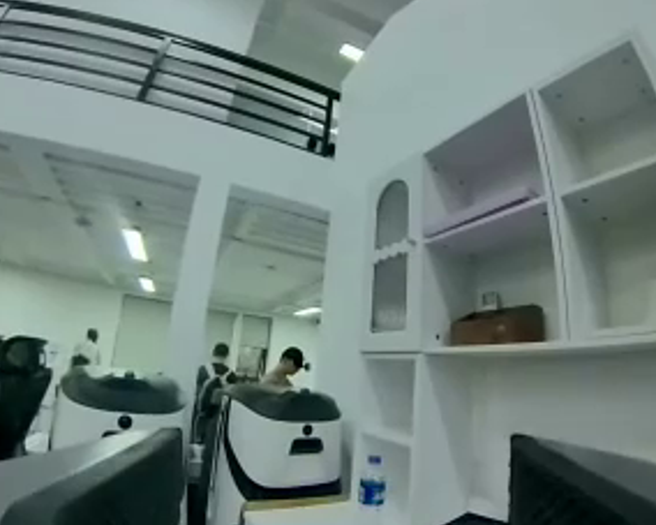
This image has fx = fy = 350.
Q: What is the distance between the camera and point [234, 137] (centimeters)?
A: 244.8 centimeters
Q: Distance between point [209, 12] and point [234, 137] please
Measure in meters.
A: 1.879 meters
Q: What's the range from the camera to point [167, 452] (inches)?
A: 3.0 inches
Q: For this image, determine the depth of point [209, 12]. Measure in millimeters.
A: 3066 millimeters
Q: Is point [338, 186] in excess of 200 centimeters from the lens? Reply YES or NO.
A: YES
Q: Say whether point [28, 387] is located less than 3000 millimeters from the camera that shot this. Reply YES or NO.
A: YES
